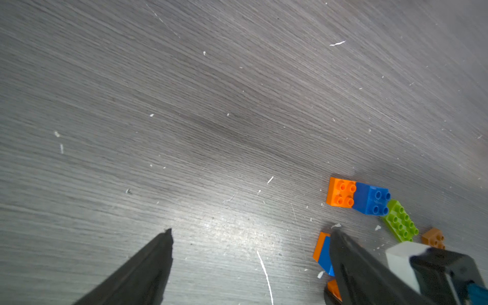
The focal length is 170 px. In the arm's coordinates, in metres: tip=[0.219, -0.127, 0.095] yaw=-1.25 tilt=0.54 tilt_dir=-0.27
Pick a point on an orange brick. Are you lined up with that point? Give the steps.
Orange brick: at (341, 187)
Where the gripper would land: (221, 199)
Gap right in the image ≈ 0.144 m
Gap up in the image ≈ 0.002 m
Image right, in the arm's axes = (cos(yaw), sin(yaw)) = (cos(-1.25), sin(-1.25)) = (0.315, -0.949)
Image up, in the arm's axes = (-sin(yaw), cos(yaw)) = (0.949, 0.315)
Move = gap right * image right + gap up * image up = 0.144 * (0.315, -0.949) + 0.002 * (0.949, 0.315) = (0.047, -0.136) m
Target = tip + move = (0.219, -0.127) + (0.047, -0.136) = (0.266, -0.263) m
Distance to move = sqrt(0.047^2 + (-0.136)^2) = 0.144 m
Lined up (within 0.02 m)? 0.144 >= 0.02, so no
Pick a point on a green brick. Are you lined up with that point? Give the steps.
Green brick: at (397, 220)
Where the gripper would land: (221, 199)
Gap right in the image ≈ 0.240 m
Gap up in the image ≈ -0.048 m
Image right, in the arm's axes = (cos(yaw), sin(yaw)) = (cos(-1.25), sin(-1.25)) = (0.315, -0.949)
Image up, in the arm's axes = (-sin(yaw), cos(yaw)) = (0.949, 0.315)
Move = gap right * image right + gap up * image up = 0.240 * (0.315, -0.949) + (-0.048) * (0.949, 0.315) = (0.030, -0.243) m
Target = tip + move = (0.219, -0.127) + (0.030, -0.243) = (0.249, -0.370) m
Distance to move = sqrt(0.030^2 + (-0.243)^2) = 0.245 m
Lined up (within 0.02 m)? 0.245 >= 0.02, so no
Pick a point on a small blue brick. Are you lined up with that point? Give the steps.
Small blue brick: at (371, 197)
Where the gripper would land: (221, 199)
Gap right in the image ≈ 0.168 m
Gap up in the image ≈ -0.006 m
Image right, in the arm's axes = (cos(yaw), sin(yaw)) = (cos(-1.25), sin(-1.25)) = (0.315, -0.949)
Image up, in the arm's axes = (-sin(yaw), cos(yaw)) = (0.949, 0.315)
Move = gap right * image right + gap up * image up = 0.168 * (0.315, -0.949) + (-0.006) * (0.949, 0.315) = (0.047, -0.161) m
Target = tip + move = (0.219, -0.127) + (0.047, -0.161) = (0.266, -0.288) m
Distance to move = sqrt(0.047^2 + (-0.161)^2) = 0.168 m
Lined up (within 0.02 m)? 0.168 >= 0.02, so no
